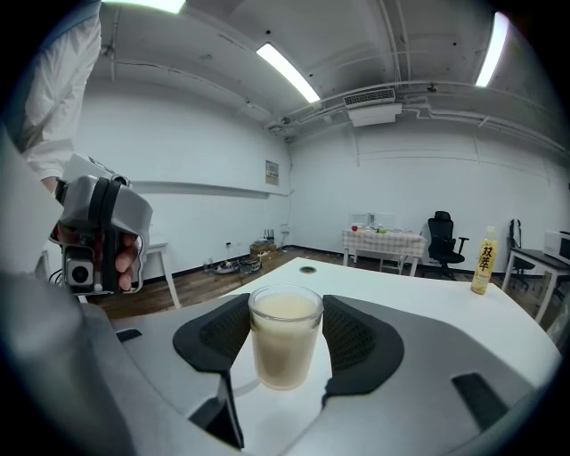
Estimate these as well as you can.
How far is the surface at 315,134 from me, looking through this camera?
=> About 287.2 cm.
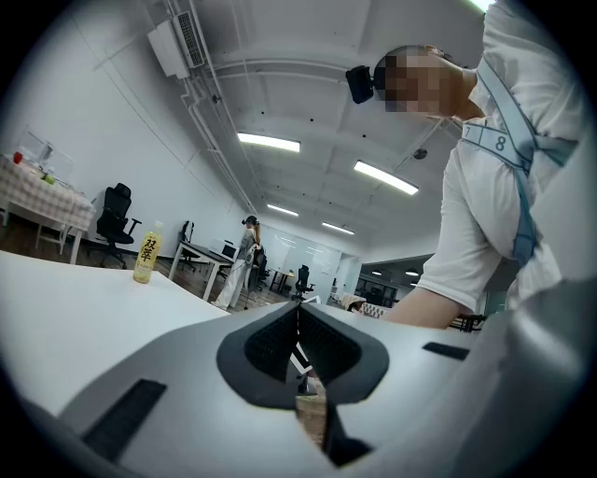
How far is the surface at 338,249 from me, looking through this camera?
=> About 527.9 cm.
